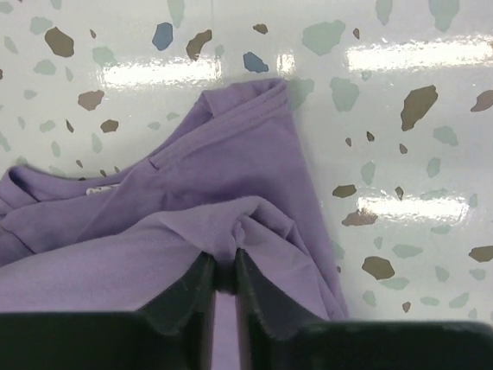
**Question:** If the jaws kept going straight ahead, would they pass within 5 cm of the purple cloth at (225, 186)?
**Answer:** yep

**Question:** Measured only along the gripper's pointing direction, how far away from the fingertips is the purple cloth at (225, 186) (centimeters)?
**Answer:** About 6.5 cm along the axis.

